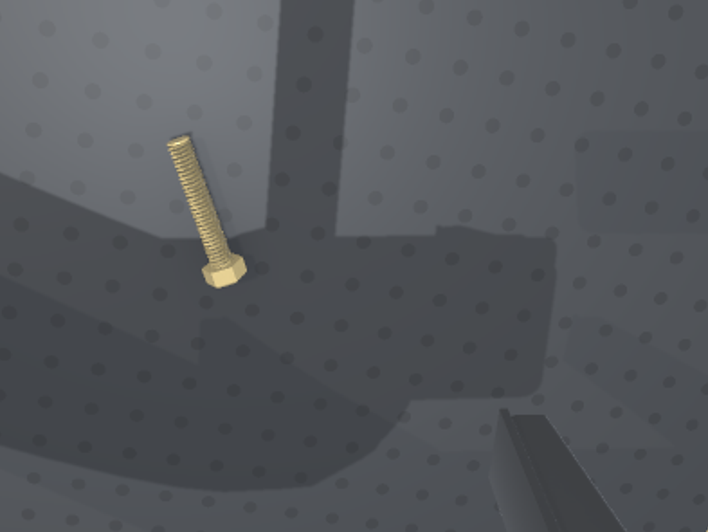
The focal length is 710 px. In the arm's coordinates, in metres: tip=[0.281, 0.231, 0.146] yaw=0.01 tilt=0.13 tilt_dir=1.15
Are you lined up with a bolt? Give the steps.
Bolt: at (206, 217)
Going straight down, the gripper lands at: (225, 273)
Error right in the image ≈ -0.004 m
Error up in the image ≈ 0.013 m
Image right, in the arm's axes = (cos(yaw), sin(yaw)) = (cos(0.01), sin(0.01)) = (1.000, 0.010)
Image up, in the arm's axes = (-sin(yaw), cos(yaw)) = (-0.010, 1.000)
Move = error right × image right + error up × image up = -0.004 × (1.000, 0.010) + 0.013 × (-0.010, 1.000) = (-0.004, 0.013) m
New position = tip + move = (0.281, 0.231) + (-0.004, 0.013) = (0.277, 0.244) m
Distance to move = √((-0.004)² + 0.013²) = 0.014 m
Lined up (within 0.02 m)? 0.014 < 0.02, so yes
